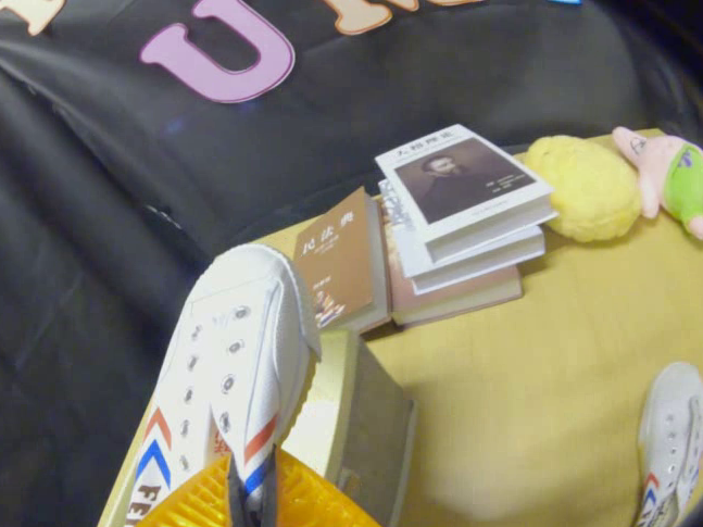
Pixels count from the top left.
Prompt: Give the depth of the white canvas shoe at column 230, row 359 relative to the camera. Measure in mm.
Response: ~134 millimeters

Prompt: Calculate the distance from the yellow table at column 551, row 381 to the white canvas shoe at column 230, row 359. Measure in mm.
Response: ~319 millimeters

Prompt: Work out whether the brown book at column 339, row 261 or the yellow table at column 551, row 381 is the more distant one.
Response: the brown book

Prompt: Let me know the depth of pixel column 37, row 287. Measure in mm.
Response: ~586 millimeters

